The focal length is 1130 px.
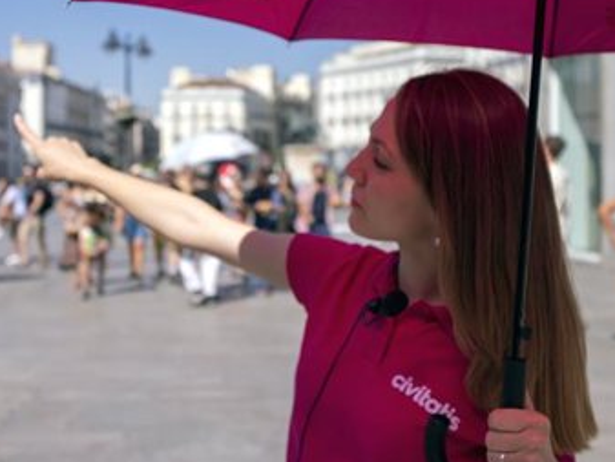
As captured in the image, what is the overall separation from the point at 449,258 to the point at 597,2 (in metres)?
1.16

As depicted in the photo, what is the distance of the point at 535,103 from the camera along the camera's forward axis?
70.6 inches

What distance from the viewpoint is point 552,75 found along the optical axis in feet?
74.0

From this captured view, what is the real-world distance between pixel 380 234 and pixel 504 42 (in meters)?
1.05

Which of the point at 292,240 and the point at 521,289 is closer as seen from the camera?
the point at 521,289

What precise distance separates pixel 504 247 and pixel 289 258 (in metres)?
0.54

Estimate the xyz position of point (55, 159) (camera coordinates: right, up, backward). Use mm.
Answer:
(-542, 154, -2444)

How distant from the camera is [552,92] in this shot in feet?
72.6

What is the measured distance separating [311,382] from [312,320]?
0.13 m

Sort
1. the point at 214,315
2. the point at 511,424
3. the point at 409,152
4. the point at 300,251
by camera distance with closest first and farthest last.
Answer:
1. the point at 511,424
2. the point at 409,152
3. the point at 300,251
4. the point at 214,315

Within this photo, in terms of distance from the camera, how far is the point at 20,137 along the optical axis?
8.91ft

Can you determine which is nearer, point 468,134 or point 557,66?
point 468,134

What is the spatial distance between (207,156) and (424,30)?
1621 centimetres

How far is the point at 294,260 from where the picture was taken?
2140 mm

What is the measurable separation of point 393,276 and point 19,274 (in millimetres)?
17122

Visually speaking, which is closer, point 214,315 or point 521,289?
point 521,289

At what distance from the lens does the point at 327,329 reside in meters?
1.91

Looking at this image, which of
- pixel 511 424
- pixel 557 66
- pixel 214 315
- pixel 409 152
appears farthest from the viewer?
pixel 557 66

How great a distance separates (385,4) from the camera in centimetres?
281

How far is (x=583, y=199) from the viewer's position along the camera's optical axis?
20580 mm

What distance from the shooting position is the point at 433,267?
1861 mm

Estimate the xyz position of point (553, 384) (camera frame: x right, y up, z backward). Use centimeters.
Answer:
(38, -23, -174)

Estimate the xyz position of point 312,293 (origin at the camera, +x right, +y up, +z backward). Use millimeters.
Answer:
(10, -110, -2035)
